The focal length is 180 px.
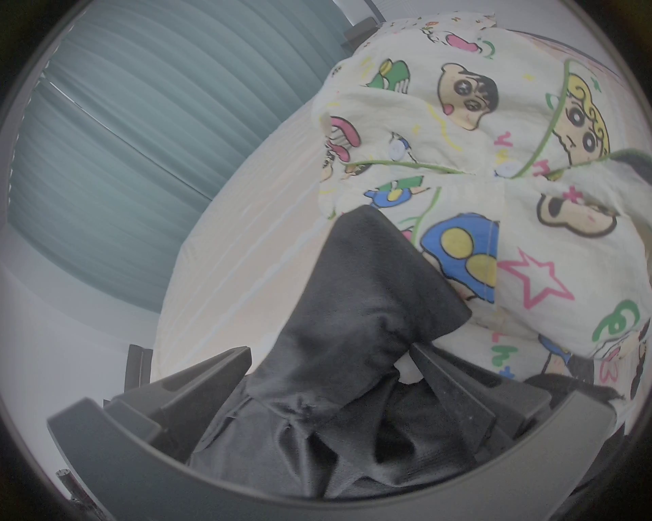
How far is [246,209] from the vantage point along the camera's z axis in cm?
37.1

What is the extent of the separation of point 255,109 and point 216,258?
1167mm

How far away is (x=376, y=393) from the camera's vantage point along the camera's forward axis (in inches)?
3.28

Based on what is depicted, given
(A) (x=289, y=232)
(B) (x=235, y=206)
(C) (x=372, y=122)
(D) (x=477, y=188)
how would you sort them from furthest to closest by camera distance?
(B) (x=235, y=206) > (A) (x=289, y=232) > (C) (x=372, y=122) > (D) (x=477, y=188)

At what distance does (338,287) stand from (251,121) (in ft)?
4.515

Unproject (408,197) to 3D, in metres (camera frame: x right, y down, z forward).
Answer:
(0.051, -0.039, 0.099)

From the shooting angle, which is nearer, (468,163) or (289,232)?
(468,163)

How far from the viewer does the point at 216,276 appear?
0.311 m

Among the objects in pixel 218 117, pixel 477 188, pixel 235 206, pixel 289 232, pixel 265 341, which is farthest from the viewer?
pixel 218 117

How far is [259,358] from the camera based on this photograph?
0.501 feet

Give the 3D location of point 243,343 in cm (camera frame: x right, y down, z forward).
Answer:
(-9.3, 9.3, 17.6)

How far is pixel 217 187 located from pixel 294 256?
4.417 ft

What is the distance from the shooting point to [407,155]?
109 millimetres

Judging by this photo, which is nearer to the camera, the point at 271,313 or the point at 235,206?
the point at 271,313

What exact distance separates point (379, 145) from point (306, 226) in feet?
0.373

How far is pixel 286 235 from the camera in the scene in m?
0.215

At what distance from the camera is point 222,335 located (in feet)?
0.688

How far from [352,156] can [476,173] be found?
0.105 metres

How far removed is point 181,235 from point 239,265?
147.5 centimetres

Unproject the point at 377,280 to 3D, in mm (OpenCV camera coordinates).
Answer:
(24, 9, 79)

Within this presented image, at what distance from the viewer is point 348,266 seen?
8.7 cm

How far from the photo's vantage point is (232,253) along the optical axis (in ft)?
0.998

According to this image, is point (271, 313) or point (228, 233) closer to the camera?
point (271, 313)
